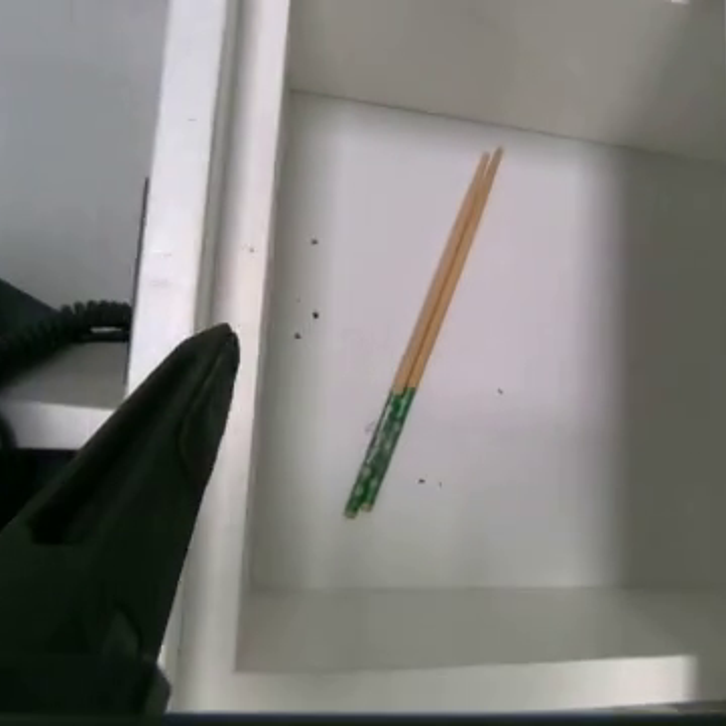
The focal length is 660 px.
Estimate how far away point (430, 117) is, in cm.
40.9
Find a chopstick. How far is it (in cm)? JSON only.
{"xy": [374, 470], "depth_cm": 37.7}
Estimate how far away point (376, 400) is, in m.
0.383
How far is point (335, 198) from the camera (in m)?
0.392
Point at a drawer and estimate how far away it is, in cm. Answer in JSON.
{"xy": [525, 591], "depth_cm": 37.9}
